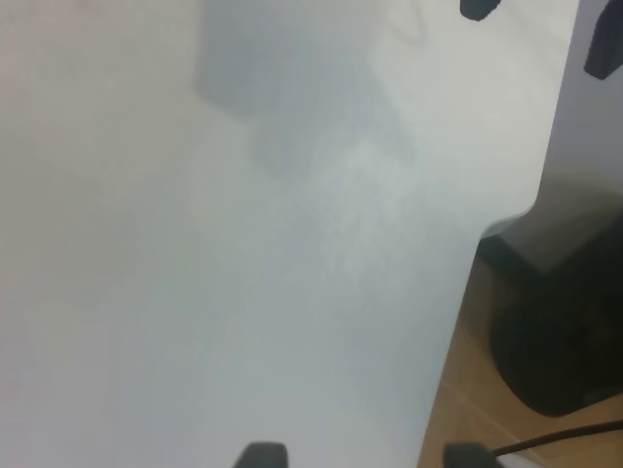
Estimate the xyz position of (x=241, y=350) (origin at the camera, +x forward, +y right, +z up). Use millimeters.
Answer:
(243, -21, -35)

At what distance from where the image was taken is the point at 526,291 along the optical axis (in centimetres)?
164.8

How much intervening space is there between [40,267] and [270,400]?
0.249ft

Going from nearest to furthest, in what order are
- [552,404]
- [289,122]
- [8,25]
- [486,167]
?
[8,25], [289,122], [486,167], [552,404]

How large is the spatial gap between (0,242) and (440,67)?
243 millimetres

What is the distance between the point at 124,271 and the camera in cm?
23.4

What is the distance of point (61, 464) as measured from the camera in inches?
7.77

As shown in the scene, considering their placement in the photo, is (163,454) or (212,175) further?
(212,175)

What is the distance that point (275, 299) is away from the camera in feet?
0.86

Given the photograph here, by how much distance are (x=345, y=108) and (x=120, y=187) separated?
0.384 feet

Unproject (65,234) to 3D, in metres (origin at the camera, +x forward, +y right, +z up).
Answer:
(0.229, -0.069, 0.000)

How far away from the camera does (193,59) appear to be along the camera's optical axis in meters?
0.29

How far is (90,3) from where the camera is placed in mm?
278

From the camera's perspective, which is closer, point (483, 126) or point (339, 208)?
point (339, 208)

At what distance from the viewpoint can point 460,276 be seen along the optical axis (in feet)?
1.05

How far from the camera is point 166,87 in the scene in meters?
0.28

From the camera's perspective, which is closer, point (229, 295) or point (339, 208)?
point (229, 295)

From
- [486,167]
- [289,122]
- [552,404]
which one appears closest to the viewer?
[289,122]

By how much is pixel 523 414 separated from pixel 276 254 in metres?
1.41

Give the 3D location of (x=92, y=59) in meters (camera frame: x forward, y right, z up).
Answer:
(0.266, -0.071, 0.056)

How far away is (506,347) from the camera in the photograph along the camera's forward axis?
5.168 feet

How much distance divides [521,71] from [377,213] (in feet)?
0.58

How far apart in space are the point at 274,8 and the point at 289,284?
13.0cm
